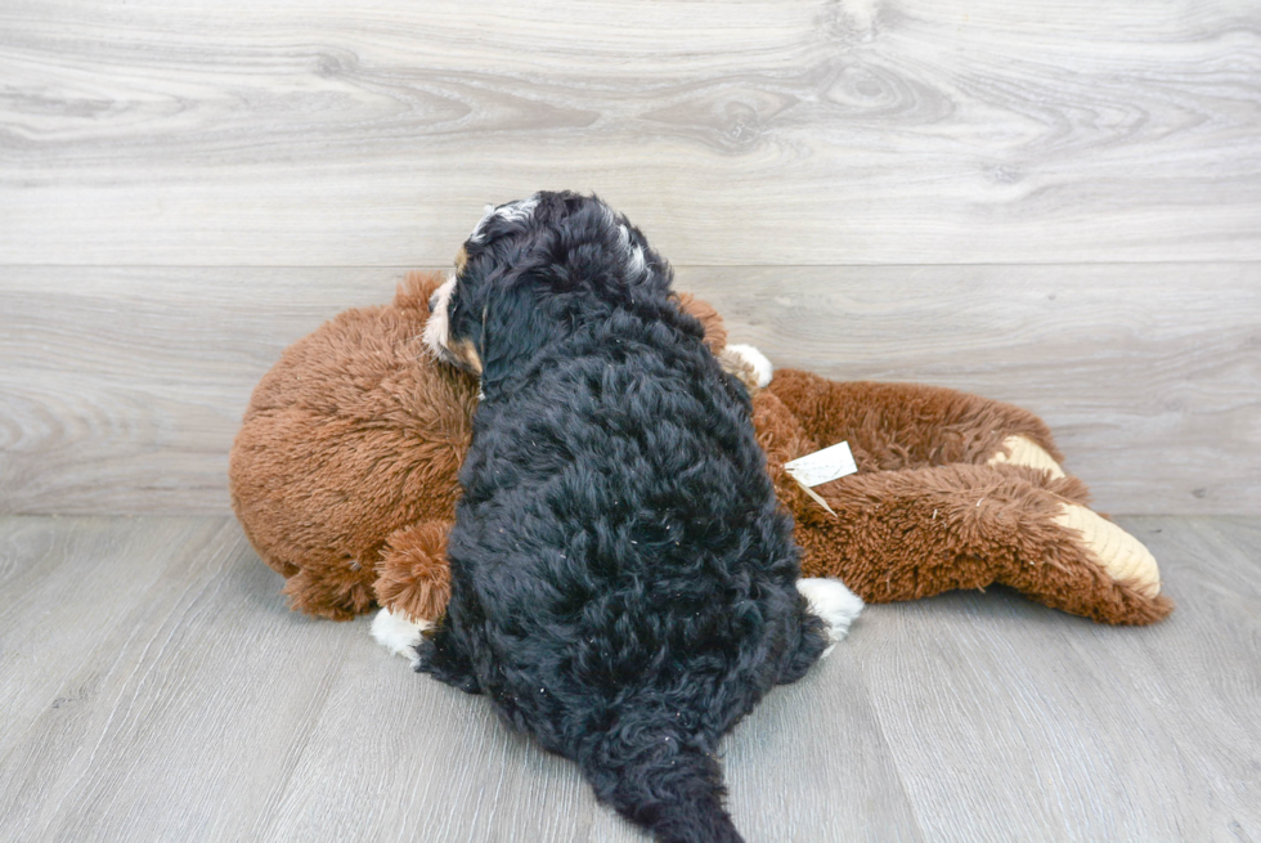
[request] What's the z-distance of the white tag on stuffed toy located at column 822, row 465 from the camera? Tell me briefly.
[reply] 664mm from the camera.
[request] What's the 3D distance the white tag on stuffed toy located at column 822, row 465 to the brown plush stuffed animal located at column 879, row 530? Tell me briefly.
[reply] 54mm
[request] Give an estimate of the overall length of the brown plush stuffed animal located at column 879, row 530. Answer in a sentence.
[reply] I'd say 544mm.
